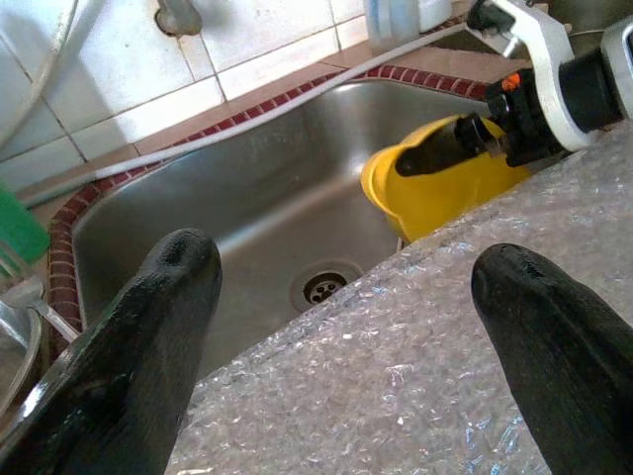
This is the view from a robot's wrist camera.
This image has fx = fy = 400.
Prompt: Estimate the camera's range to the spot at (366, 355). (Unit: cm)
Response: 16.6 centimetres

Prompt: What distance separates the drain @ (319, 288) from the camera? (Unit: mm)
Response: 448 millimetres

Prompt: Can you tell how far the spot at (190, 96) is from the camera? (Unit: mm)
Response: 509 millimetres

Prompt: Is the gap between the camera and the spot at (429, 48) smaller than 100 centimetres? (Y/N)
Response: Y

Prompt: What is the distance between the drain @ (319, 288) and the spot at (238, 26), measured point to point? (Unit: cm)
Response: 34.8 centimetres

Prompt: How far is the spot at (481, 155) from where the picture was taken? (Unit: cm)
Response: 29.0 centimetres

